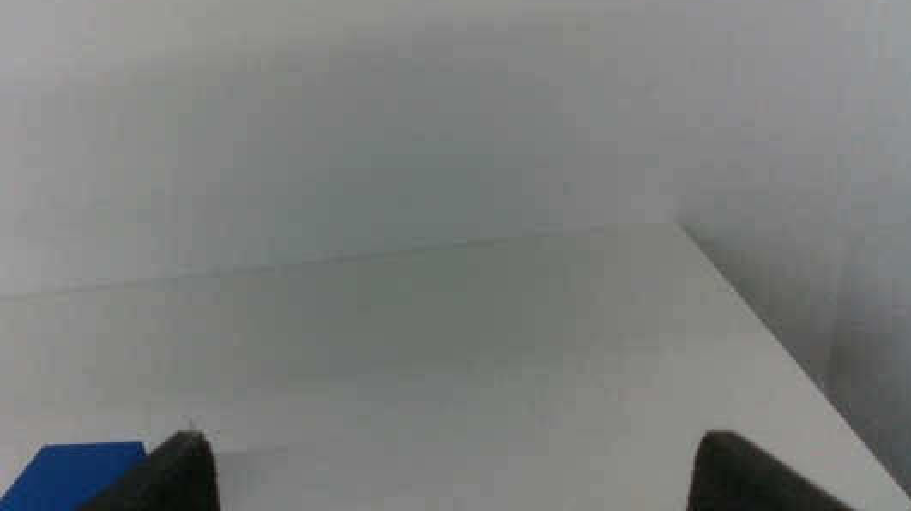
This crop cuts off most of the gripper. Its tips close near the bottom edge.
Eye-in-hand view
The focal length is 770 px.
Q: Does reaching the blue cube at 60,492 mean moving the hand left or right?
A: Left
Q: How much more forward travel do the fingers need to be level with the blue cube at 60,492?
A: 18.5 cm
